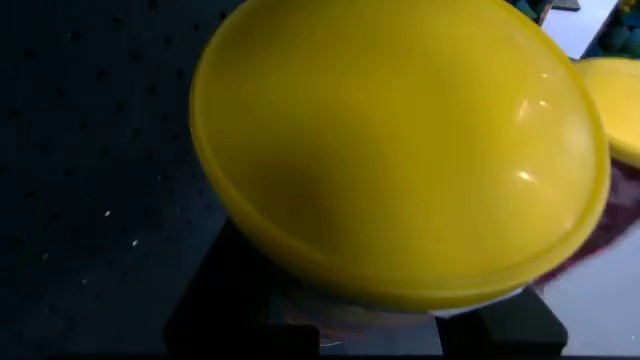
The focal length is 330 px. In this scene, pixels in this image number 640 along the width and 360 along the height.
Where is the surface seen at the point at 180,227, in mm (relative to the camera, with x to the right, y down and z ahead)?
(-138, 42, 320)

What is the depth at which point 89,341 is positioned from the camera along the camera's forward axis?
0.959ft

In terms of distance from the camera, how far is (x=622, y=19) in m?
0.40

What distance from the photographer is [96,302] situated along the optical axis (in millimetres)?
283

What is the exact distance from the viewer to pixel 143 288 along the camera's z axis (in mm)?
315

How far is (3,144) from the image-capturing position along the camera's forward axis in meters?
0.18

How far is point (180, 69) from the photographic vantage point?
0.811 ft

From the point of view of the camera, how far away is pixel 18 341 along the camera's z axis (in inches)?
9.68

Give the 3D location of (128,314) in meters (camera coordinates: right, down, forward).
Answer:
(-0.187, 0.126, 0.314)

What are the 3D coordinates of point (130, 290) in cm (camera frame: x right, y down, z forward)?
(-18.0, 10.0, 30.5)

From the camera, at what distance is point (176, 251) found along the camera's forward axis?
0.33 meters

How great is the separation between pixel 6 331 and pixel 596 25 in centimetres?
70.1

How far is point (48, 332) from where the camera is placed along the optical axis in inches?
10.27

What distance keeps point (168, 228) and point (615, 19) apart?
578 mm
